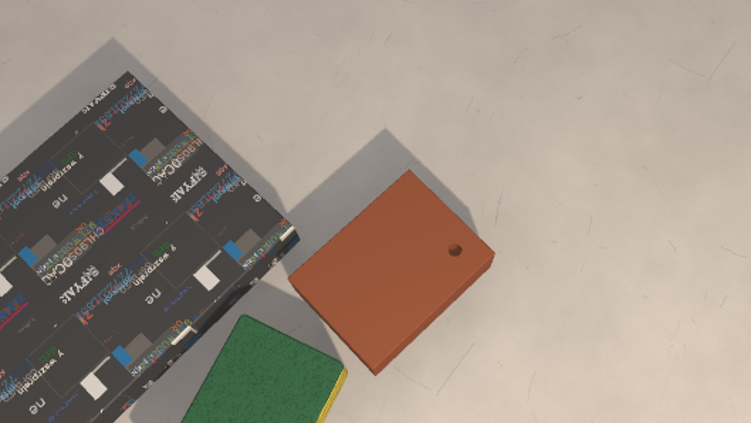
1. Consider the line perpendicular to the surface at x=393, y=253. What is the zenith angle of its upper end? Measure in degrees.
0°.
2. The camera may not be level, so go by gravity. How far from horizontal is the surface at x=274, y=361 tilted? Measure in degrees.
0°.
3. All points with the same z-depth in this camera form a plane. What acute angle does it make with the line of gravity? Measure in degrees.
71°.
